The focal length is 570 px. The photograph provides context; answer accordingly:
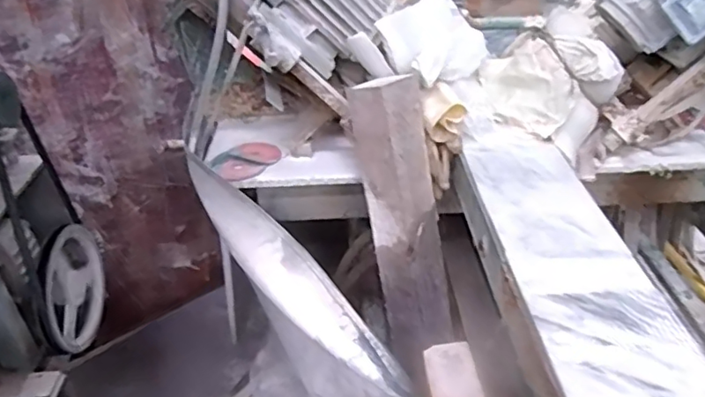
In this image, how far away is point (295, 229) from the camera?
6.017ft

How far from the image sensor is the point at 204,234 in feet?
5.19

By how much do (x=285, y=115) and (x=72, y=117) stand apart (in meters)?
0.45

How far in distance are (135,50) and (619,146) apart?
0.96 m

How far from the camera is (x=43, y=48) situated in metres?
1.07

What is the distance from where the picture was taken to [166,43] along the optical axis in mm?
1216

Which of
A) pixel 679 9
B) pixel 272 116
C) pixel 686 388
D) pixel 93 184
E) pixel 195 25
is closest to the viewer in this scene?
pixel 686 388

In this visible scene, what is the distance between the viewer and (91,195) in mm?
1302

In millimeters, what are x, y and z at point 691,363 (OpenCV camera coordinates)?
(319, 155, 535)

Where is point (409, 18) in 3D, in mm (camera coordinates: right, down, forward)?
(86, -274, 863)

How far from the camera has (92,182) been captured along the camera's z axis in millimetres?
1278

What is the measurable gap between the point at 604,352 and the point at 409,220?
15.02 inches

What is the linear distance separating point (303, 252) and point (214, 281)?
95.0cm

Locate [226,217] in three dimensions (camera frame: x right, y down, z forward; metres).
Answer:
(-0.205, 0.031, 0.919)

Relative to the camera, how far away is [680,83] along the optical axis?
0.91 metres

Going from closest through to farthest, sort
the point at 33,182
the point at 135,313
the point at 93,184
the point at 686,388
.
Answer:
1. the point at 686,388
2. the point at 33,182
3. the point at 93,184
4. the point at 135,313

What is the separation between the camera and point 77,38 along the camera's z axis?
1.10 m

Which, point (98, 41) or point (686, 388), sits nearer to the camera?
point (686, 388)

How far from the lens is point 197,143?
95.0cm

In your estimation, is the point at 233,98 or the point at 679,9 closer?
the point at 679,9

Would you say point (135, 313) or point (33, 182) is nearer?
point (33, 182)

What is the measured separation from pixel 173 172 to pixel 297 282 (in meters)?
0.70

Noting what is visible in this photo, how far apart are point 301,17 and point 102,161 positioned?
25.03 inches
